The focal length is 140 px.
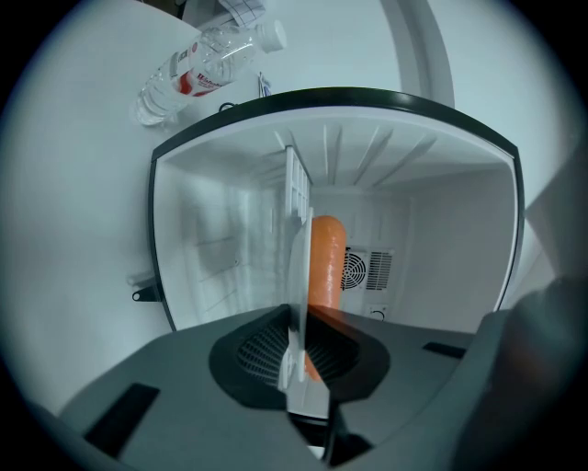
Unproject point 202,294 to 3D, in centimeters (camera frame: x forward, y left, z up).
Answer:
(21.4, 16.6, -10.6)

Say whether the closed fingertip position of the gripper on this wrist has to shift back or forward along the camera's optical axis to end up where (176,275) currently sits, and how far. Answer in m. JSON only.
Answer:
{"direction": "forward", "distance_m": 0.059}

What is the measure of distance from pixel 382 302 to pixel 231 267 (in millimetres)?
357

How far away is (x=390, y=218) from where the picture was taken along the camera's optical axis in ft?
0.83

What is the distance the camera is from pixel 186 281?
7.23 inches

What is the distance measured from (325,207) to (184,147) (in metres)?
0.26

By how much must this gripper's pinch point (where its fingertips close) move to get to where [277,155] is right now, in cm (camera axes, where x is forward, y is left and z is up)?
(2.9, 2.7, 14.3)

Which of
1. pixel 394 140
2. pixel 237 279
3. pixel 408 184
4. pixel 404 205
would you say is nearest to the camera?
pixel 394 140

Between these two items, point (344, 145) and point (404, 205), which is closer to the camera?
point (344, 145)

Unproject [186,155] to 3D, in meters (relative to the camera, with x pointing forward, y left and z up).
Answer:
(0.122, 0.124, 0.094)

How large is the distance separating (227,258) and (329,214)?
0.24 metres

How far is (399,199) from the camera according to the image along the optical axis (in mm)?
244

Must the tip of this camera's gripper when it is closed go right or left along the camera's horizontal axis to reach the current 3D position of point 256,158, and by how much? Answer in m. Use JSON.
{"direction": "left", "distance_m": 0.052}

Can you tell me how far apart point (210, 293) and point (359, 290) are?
311 mm

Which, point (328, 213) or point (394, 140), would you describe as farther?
point (328, 213)

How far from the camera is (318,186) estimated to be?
0.27 metres

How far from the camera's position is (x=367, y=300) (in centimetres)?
28.2

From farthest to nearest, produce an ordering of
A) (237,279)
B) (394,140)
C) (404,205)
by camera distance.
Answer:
(237,279)
(404,205)
(394,140)

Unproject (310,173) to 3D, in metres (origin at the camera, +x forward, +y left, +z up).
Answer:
(0.197, -0.025, 0.095)

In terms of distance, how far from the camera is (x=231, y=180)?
9.06 inches

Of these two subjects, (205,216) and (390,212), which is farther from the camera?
(390,212)

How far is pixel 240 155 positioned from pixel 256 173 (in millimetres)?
63

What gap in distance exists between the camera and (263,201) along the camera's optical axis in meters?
0.32

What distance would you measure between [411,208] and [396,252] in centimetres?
9.9

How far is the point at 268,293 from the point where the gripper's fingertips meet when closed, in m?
0.26

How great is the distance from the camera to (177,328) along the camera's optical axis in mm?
159

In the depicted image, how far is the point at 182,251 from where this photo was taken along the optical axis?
179mm
